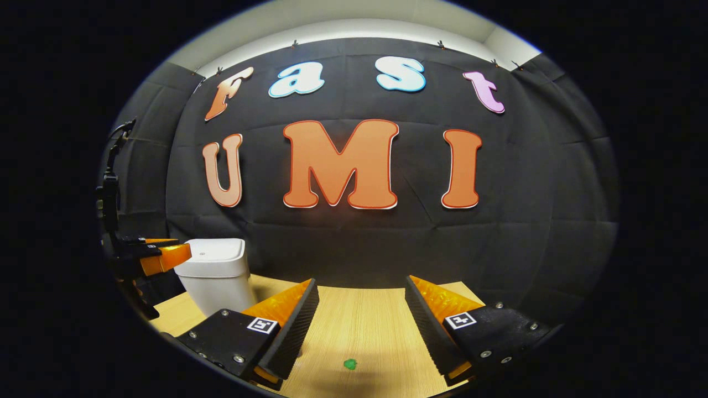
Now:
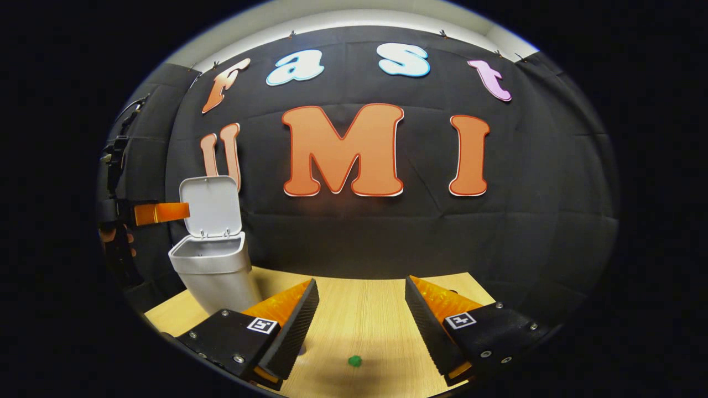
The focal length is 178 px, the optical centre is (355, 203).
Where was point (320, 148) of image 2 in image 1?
[319, 163]
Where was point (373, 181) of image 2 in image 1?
[368, 195]
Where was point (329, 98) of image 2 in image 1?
[328, 113]
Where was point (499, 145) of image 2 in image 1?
[491, 158]
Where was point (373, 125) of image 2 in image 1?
[369, 141]
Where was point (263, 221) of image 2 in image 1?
[262, 230]
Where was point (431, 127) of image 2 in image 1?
[424, 142]
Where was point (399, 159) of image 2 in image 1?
[393, 173]
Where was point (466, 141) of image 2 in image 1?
[458, 156]
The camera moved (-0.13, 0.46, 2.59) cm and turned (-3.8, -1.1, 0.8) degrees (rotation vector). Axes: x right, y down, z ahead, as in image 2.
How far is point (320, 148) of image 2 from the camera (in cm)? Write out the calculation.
Match in image 1: (319, 163)
Lens distortion: too large to triangulate
Depth ≈ 46.9 cm
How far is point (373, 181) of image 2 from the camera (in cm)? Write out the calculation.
Match in image 1: (368, 195)
Lens distortion: small
Without the rotation = (368, 195) rotated by (3.8, 1.1, -0.8) degrees = (371, 183)
Shift in x = 371 - 373 = -2 px, too small to triangulate
Depth ≈ 49.3 cm
